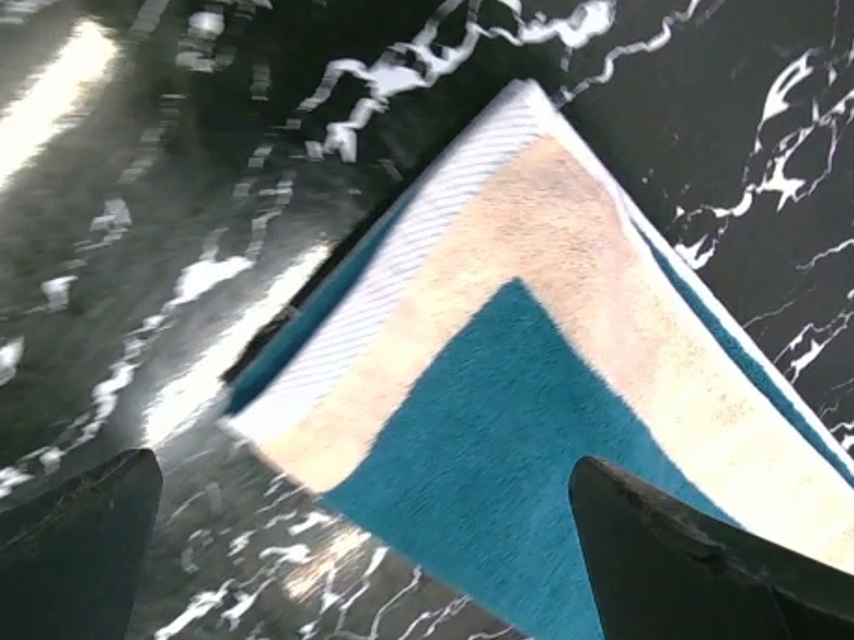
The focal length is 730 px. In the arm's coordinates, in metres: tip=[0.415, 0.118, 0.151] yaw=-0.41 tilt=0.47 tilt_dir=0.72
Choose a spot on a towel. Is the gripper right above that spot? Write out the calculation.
Towel: at (513, 331)
Going straight down, the gripper lands at: (291, 274)
Error right in the picture ≈ 0.086 m
Error up in the picture ≈ -0.024 m
Picture right, in the arm's axes = (cos(yaw), sin(yaw)) = (cos(-0.41), sin(-0.41)) = (0.917, -0.399)
Picture up, in the arm's axes = (-sin(yaw), cos(yaw)) = (0.399, 0.917)
Move = error right × picture right + error up × picture up = 0.086 × (0.917, -0.399) + (-0.024) × (0.399, 0.917) = (0.069, -0.056) m
New position = tip + move = (0.415, 0.118) + (0.069, -0.056) = (0.484, 0.062) m
Length of the move = √(0.069² + (-0.056)²) = 0.089 m
Lined up (within 0.02 m)? 0.089 ≥ 0.02, so no
